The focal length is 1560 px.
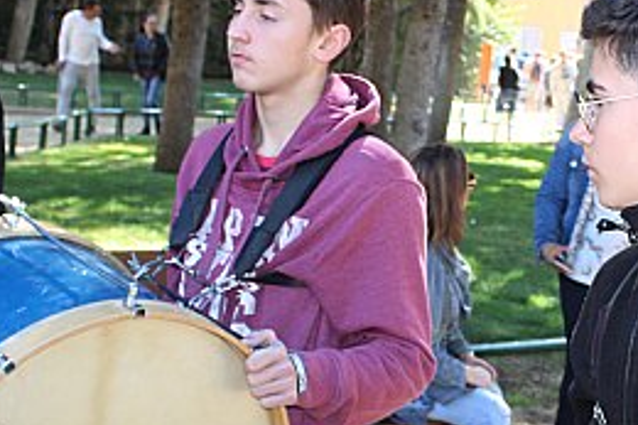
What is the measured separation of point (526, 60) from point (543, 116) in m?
5.01

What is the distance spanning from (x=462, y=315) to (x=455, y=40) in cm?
1654

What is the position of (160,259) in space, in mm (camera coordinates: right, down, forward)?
(-324, 97, 3238)

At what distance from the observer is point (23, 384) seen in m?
2.73

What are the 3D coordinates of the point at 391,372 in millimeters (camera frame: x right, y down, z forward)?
(137, 303, 2955)

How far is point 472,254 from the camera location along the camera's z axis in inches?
504

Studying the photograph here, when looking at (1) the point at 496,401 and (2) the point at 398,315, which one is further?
(1) the point at 496,401

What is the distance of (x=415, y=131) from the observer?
1225 cm

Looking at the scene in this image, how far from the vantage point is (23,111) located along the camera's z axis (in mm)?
24941

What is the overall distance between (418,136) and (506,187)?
6.70 meters

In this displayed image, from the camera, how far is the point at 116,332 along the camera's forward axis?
2791mm

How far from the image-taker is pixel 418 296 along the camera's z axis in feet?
9.99

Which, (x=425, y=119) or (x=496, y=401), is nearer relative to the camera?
(x=496, y=401)

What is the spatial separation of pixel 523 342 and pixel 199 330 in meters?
6.58

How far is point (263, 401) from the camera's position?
113 inches

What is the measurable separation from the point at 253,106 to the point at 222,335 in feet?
1.95

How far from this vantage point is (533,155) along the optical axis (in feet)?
81.6

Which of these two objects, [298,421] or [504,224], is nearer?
[298,421]

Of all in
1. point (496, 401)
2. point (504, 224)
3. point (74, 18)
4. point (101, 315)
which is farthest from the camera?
point (74, 18)

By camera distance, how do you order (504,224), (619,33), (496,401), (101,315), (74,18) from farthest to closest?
(74,18) → (504,224) → (496,401) → (101,315) → (619,33)

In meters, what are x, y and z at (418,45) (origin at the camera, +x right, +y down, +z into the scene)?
(0.77, -1.28, 12.03)

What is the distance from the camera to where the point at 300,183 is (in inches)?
121

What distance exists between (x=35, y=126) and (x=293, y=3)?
58.9ft
